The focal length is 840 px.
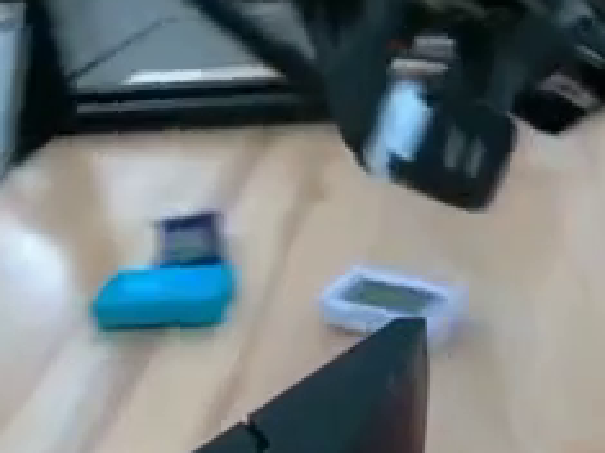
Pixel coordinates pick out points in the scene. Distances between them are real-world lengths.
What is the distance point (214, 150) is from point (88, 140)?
0.373ft

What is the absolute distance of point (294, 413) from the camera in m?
0.08

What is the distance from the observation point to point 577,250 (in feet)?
1.45

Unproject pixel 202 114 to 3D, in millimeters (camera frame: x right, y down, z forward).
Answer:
(-76, -91, 711)

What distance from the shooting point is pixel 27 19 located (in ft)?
2.28

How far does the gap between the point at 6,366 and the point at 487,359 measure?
8.76 inches

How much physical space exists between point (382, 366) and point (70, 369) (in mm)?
350

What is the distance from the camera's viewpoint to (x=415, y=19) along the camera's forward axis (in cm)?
31.3

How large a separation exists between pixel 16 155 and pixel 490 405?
47.0 cm

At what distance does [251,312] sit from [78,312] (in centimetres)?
9.1

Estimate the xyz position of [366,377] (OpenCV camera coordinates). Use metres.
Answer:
(0.007, 0.015, 0.086)

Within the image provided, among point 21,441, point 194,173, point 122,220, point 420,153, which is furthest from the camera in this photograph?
point 194,173

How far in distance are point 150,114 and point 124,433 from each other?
398 millimetres

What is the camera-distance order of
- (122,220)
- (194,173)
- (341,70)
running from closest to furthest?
1. (341,70)
2. (122,220)
3. (194,173)

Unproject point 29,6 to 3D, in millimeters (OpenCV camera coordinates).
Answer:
(-198, -167, 691)

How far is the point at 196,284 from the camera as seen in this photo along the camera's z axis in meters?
0.44

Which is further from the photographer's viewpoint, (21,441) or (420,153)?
(21,441)

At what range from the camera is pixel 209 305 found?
42.9 cm

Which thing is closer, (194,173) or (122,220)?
(122,220)

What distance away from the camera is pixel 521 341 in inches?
14.78

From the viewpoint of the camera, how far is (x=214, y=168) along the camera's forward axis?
0.62 metres

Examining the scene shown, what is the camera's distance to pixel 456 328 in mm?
395
